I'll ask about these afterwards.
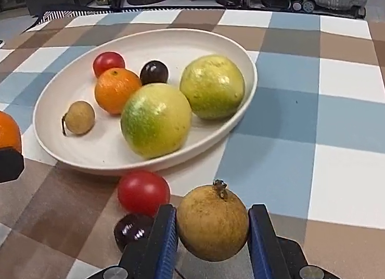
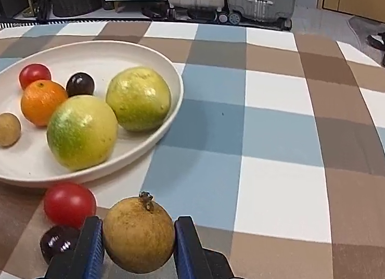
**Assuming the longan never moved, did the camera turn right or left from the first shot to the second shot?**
right

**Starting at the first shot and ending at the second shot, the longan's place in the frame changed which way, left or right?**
left

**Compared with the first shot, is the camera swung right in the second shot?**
yes

